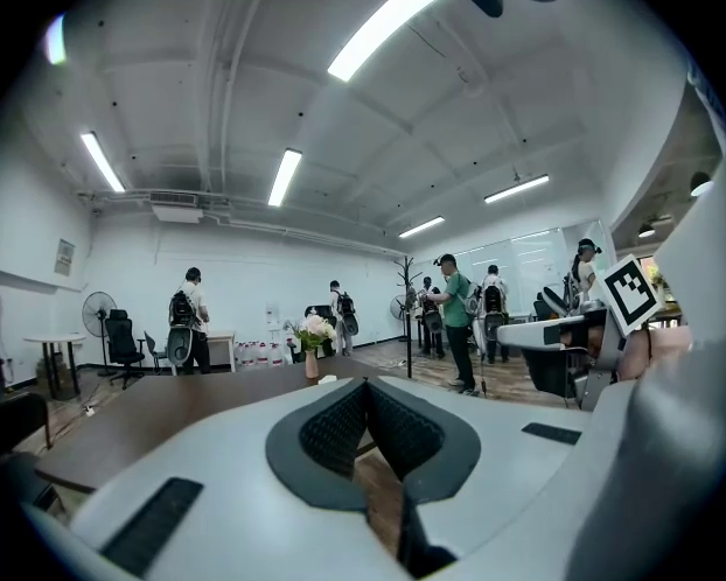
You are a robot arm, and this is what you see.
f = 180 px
<question>What's the distance from my viewpoint to pixel (251, 307)? Measure in feet. Use a full sentence.</question>
<answer>The image puts pixel (251, 307) at a depth of 9.9 feet.</answer>
<question>am i right that pixel (473, 277) is further from camera than pixel (503, 315)
Write 1 for yes and 0 for no.</question>
<answer>1</answer>
<question>Compute the depth difference, pixel (383, 232) minus pixel (277, 254). Measure in feet. Use a full sentence.</question>
<answer>The extra depth of pixel (383, 232) over pixel (277, 254) is 2.3 feet.</answer>
<question>How far is pixel (507, 173) from me, looking through this camera? Measure in feet. Use a full sentence.</question>
<answer>Pixel (507, 173) has a depth from the camera of 8.6 feet.</answer>
